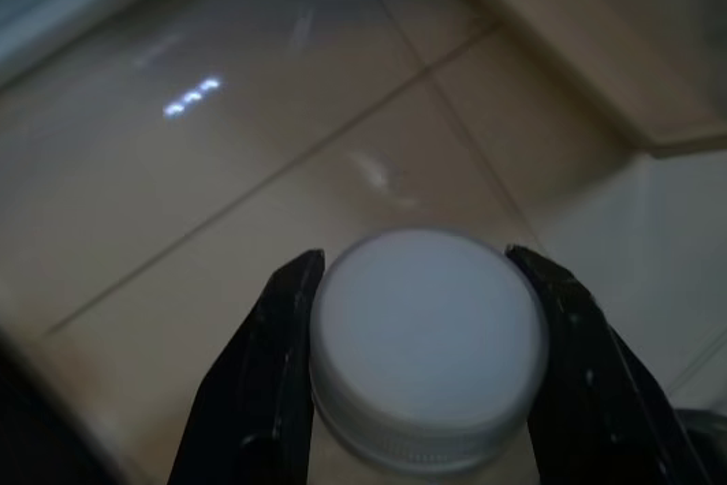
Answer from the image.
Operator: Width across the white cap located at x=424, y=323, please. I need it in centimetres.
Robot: 3.3 cm
